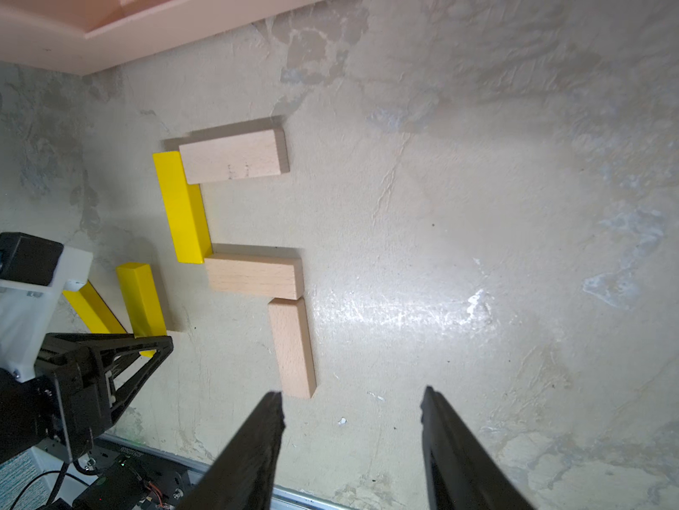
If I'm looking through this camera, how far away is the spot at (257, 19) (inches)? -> 7.7
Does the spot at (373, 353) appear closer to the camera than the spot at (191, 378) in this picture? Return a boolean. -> True
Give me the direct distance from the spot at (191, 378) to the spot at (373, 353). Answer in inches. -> 9.1
